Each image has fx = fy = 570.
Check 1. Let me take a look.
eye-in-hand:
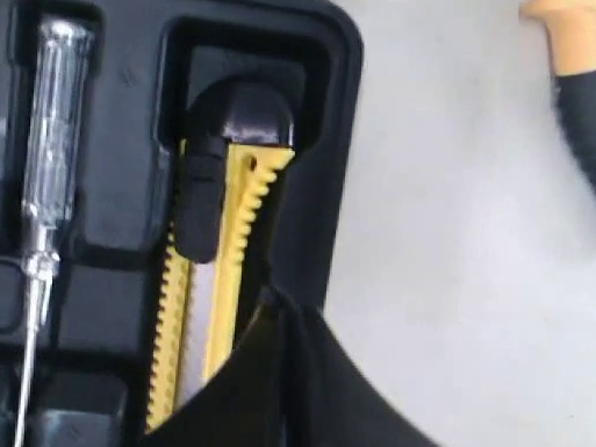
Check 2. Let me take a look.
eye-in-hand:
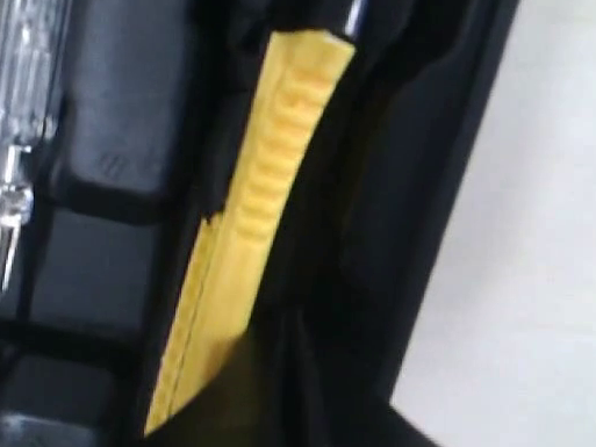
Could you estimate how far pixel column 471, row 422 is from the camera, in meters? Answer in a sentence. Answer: Along the camera's viewing axis, pixel column 471, row 422 is 0.151 metres out.
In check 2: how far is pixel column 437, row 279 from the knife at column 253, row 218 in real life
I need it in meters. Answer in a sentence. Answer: A straight line from the knife at column 253, row 218 to pixel column 437, row 279 would be 0.061 metres long.
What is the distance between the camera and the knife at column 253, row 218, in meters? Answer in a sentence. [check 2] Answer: The knife at column 253, row 218 has a depth from the camera of 0.096 metres.
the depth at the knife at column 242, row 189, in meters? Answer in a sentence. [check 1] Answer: Along the camera's viewing axis, the knife at column 242, row 189 is 0.163 metres out.
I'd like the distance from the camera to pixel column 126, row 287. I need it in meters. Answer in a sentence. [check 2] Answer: The range from the camera to pixel column 126, row 287 is 0.127 metres.
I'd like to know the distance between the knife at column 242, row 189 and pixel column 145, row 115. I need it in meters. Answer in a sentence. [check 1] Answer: The actual distance between the knife at column 242, row 189 and pixel column 145, row 115 is close to 0.034 metres.
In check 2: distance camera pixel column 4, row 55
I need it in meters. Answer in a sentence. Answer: Pixel column 4, row 55 lies at roughly 0.099 metres from the camera.
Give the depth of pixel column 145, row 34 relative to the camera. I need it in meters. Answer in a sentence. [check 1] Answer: In camera coordinates, pixel column 145, row 34 has a depth of 0.149 metres.
